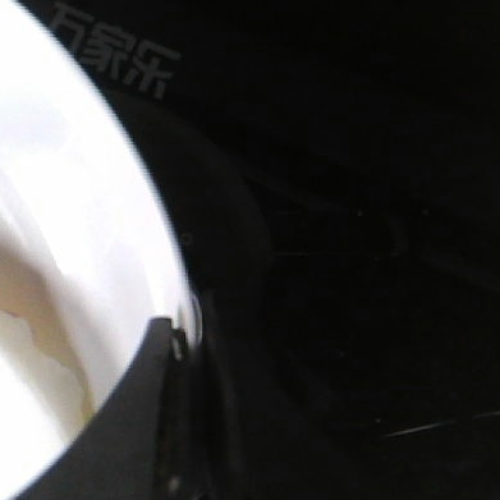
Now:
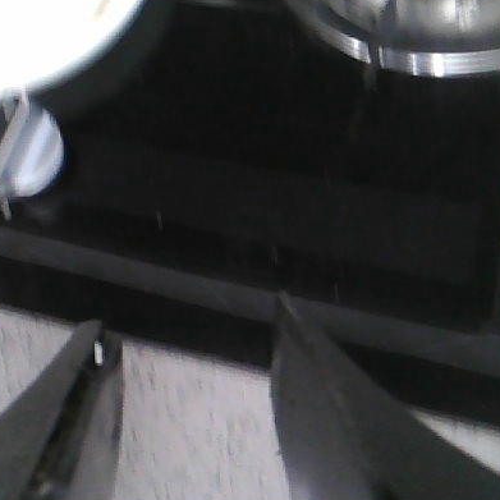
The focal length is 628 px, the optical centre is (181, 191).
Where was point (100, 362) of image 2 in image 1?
on the gripper
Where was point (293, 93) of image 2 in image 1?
out of view
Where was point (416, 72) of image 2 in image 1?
out of view
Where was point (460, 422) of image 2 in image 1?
out of view
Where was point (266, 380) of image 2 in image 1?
out of view
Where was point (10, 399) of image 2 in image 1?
out of view
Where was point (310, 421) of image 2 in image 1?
on the gripper
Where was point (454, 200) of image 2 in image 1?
out of view
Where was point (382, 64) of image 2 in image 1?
out of view
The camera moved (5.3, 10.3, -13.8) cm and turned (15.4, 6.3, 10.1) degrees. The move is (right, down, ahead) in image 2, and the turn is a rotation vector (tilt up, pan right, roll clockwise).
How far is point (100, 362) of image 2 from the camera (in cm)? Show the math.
In image 1: it moves with the camera, so can't triangulate
Depth by eye ≈ 8.8 cm
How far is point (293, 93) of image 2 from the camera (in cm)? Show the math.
In image 1: out of view, so can't triangulate
Depth by eye ≈ 29.1 cm
